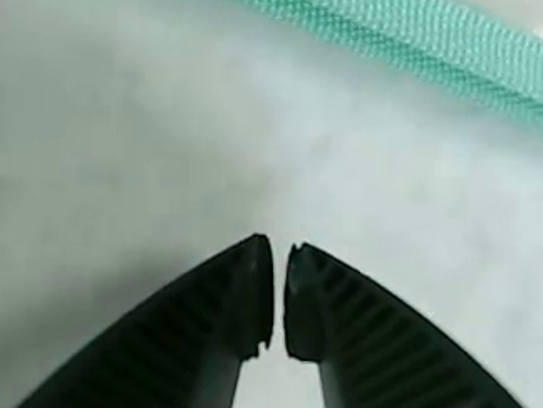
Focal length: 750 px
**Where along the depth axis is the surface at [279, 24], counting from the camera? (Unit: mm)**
Approx. 153 millimetres.

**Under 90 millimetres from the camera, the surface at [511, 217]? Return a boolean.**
False

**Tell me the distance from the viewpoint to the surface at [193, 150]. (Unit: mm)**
Approx. 154 millimetres.

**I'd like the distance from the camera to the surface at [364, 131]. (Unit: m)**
Approx. 0.156 metres.

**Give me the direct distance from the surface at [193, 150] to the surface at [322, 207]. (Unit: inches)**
Approx. 1.1 inches.

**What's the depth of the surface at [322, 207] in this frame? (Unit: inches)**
Approx. 6.2 inches.

